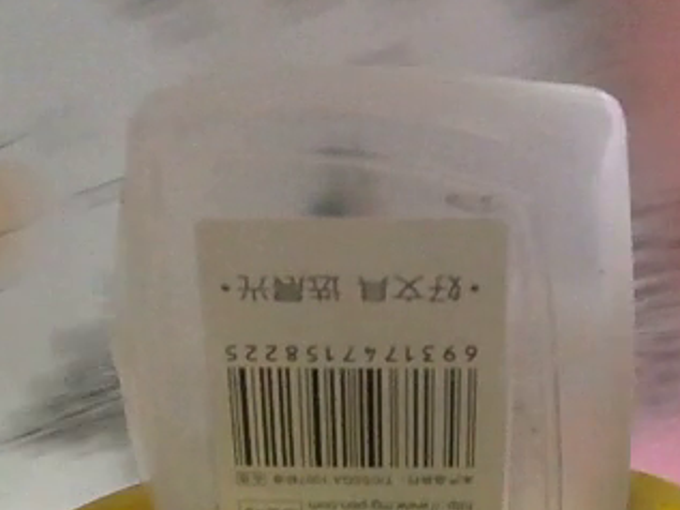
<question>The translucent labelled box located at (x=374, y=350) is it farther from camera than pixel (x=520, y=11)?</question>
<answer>No</answer>
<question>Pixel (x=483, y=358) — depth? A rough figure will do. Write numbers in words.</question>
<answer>Seven centimetres</answer>
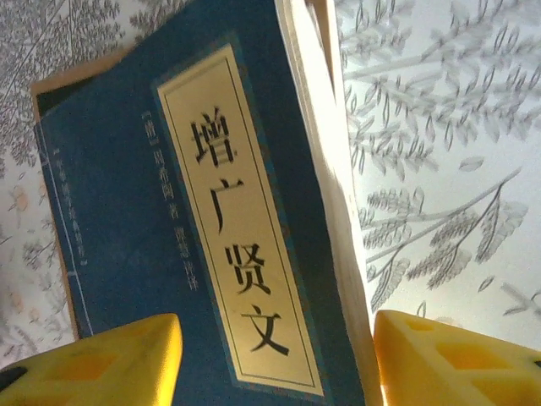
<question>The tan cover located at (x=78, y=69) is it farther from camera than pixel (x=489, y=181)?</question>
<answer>Yes</answer>
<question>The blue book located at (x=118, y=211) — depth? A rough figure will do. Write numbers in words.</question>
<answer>Twelve centimetres</answer>
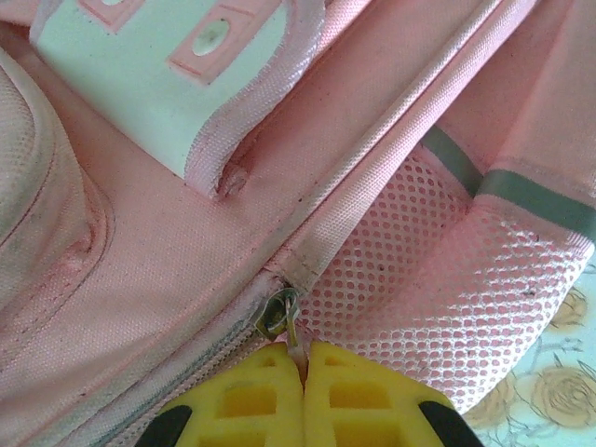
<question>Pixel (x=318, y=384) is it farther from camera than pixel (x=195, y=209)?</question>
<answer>No</answer>
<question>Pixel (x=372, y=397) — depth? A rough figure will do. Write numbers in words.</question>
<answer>Seven centimetres</answer>
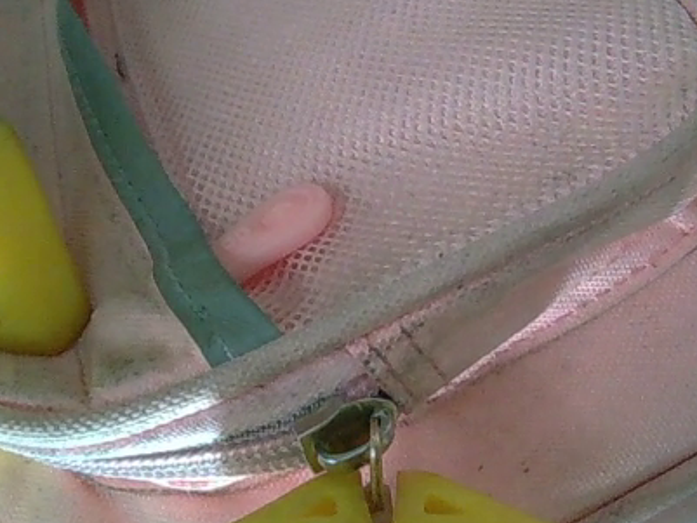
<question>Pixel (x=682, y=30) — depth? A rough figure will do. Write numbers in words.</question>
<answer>Ten centimetres</answer>
